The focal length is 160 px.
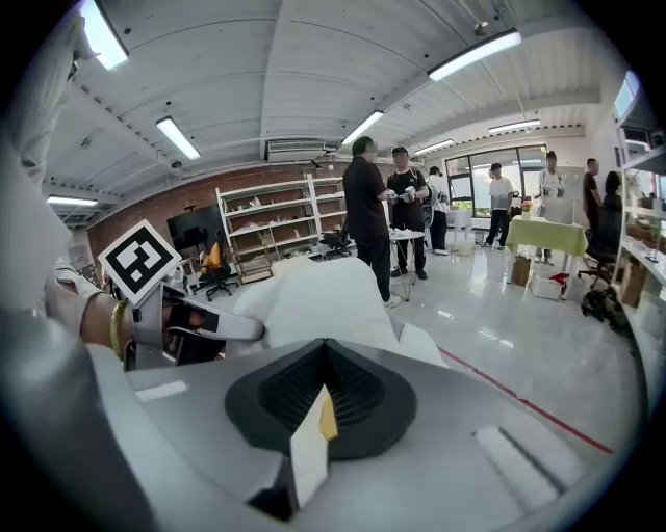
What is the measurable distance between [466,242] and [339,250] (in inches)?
104.33

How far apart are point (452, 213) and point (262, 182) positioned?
415.5cm

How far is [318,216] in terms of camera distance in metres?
3.46

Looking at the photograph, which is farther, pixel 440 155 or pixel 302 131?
pixel 440 155

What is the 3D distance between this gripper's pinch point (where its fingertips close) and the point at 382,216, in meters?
1.33

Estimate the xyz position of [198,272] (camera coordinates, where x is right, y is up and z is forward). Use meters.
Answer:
(-3.151, -0.234, 3.112)

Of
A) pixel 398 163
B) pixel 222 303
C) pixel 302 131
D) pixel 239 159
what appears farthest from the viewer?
pixel 239 159

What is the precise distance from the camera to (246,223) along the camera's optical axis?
339.4 centimetres

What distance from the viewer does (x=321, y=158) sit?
144.43 inches

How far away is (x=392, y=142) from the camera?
3.70 metres

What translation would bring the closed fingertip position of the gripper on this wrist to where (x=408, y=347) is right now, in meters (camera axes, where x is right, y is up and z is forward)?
(0.350, -0.319, 0.494)

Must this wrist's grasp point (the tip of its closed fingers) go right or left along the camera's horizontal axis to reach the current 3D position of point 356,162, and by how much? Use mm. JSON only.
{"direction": "right", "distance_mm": 225}

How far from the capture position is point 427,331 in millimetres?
1073

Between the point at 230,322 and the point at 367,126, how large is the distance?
329.5cm

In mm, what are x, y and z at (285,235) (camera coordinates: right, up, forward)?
(-1101, 685, 3776)

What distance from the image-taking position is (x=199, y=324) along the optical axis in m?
0.13

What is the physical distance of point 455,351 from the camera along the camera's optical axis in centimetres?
82.5

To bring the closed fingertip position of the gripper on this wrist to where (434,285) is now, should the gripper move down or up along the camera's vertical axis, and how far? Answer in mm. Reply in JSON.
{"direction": "down", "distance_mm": 214}

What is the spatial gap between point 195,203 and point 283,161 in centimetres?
233.8

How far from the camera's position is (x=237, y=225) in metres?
3.34

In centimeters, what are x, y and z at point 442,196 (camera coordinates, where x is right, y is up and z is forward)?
(194.2, 114.3, 225.8)

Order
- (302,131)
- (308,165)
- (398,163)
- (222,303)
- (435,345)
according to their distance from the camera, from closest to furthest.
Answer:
1. (435,345)
2. (398,163)
3. (222,303)
4. (302,131)
5. (308,165)

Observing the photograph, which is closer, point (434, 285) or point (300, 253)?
point (434, 285)

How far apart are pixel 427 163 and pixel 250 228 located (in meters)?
6.13

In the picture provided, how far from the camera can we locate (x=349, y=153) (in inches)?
151.14

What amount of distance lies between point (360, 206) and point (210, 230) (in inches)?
122.44

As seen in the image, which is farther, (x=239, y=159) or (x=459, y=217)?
(x=239, y=159)
